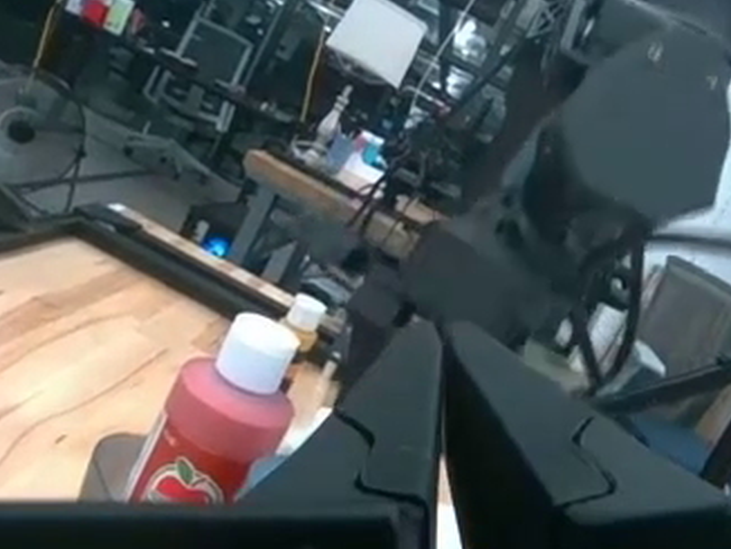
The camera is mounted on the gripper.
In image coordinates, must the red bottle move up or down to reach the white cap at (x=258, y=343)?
up
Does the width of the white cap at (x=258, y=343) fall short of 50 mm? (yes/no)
yes
